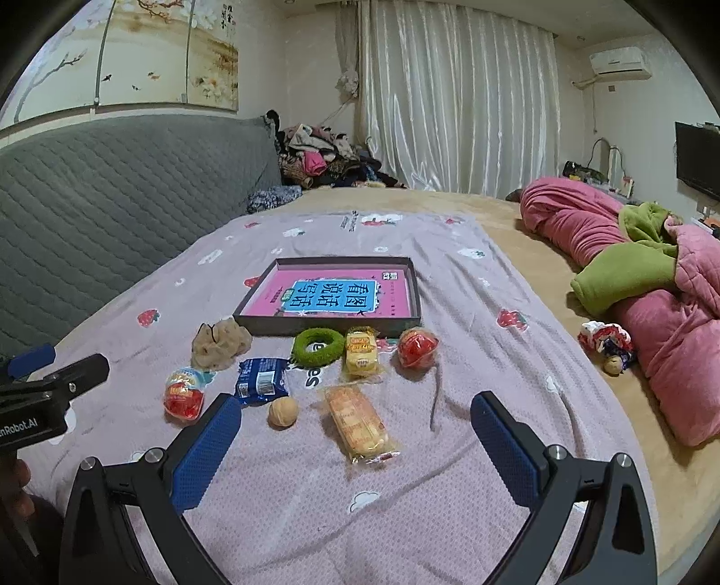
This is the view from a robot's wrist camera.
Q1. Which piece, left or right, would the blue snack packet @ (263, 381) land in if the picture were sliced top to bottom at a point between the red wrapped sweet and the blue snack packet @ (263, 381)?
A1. left

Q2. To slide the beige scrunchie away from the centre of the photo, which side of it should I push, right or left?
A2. right

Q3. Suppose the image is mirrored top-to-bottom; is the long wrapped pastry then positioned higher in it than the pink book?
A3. yes

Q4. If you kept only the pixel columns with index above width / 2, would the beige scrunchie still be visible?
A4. no

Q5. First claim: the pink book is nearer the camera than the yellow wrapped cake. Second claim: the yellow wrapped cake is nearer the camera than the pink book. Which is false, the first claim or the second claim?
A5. the first claim

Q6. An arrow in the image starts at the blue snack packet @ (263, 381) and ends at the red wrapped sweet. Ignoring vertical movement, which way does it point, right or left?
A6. right

